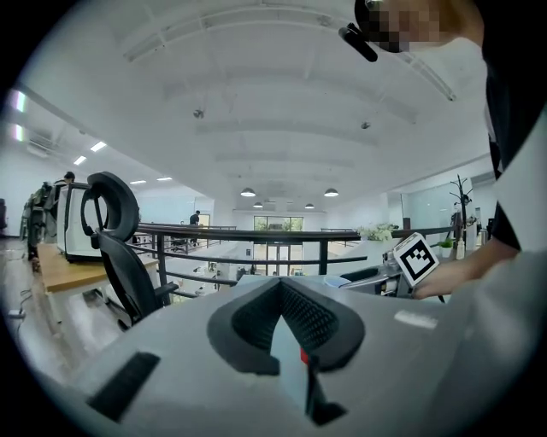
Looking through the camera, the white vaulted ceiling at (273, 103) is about 7.7 ft away.
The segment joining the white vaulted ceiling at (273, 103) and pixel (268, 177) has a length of 11.1 ft.
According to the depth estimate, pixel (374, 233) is 1.8 ft from the camera.
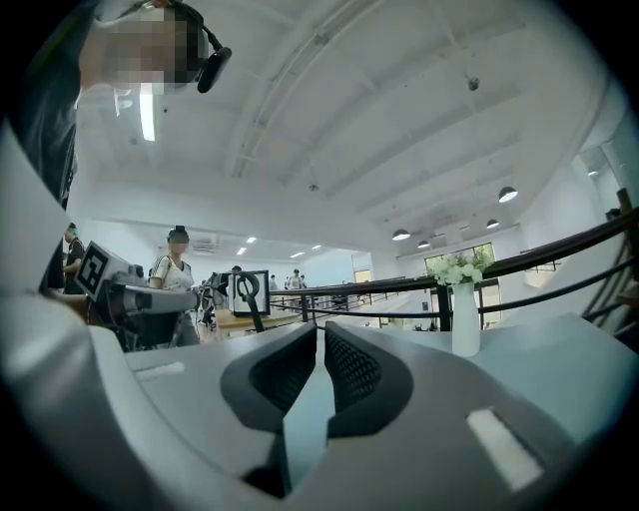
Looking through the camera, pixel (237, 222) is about 9.5 ft away.
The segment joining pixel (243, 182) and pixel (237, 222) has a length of 3.2 ft.
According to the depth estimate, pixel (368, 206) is 16.3 ft from the camera.
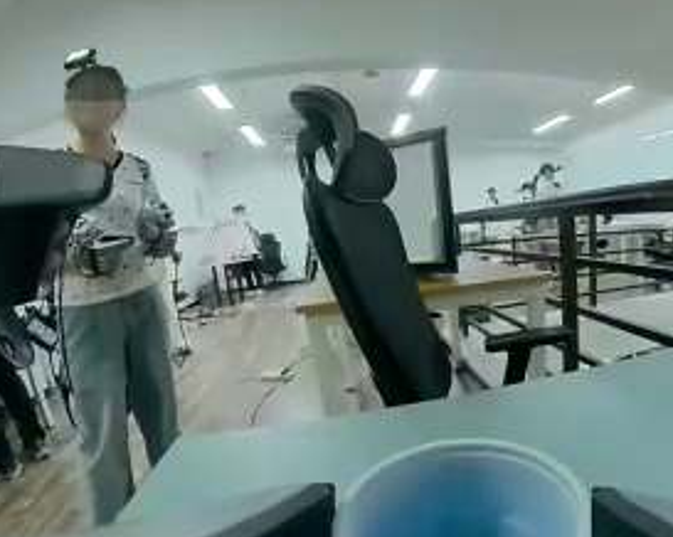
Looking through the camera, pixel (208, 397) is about 8.9 ft away.
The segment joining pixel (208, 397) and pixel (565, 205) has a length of 8.6 ft.
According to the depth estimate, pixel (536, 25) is 8.2 ft from the camera.
